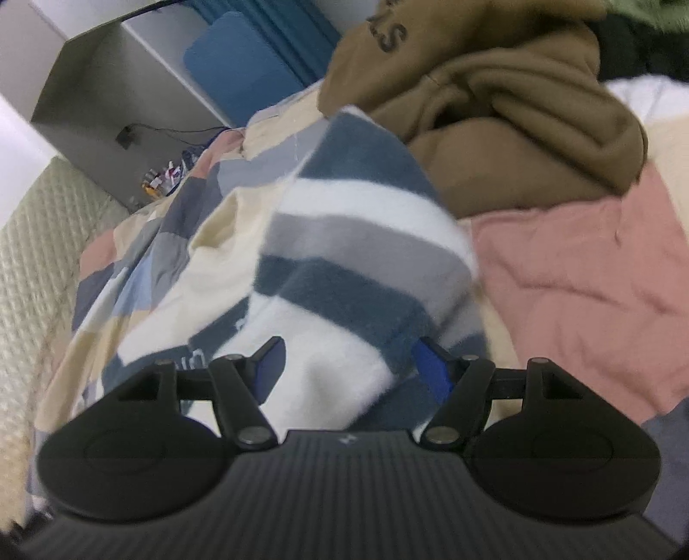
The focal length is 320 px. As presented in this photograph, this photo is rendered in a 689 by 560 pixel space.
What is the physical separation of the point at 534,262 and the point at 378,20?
0.333m

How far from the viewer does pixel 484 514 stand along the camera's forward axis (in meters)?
0.034

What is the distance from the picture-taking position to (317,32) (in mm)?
1664

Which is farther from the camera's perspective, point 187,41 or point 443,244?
point 187,41

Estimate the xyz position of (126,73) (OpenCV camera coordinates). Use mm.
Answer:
(-1083, -937, 1031)

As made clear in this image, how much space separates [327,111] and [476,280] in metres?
0.397

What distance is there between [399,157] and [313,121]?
39.5cm

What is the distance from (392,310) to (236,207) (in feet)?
1.033

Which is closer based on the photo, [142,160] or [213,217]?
[213,217]

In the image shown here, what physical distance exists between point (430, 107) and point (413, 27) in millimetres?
108

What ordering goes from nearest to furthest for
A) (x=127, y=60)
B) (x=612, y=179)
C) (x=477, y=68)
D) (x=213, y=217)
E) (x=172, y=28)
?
(x=612, y=179), (x=477, y=68), (x=213, y=217), (x=127, y=60), (x=172, y=28)

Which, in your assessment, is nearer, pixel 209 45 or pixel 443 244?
pixel 443 244

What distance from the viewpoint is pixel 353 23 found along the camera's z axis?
67.01 inches

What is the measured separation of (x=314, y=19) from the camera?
5.264 ft

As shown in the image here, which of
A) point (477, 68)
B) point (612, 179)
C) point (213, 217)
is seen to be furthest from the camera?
point (213, 217)

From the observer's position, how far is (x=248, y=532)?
32 millimetres

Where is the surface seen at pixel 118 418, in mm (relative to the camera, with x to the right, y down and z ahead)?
(-51, 33, 50)

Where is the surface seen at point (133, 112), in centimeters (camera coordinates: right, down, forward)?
(-111.2, -79.3, 120.4)

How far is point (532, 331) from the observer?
0.168m

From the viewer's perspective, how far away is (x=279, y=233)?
25.0cm

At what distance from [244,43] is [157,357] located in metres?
1.322

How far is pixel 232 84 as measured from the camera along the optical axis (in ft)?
3.995

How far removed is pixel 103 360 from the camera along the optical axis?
502mm
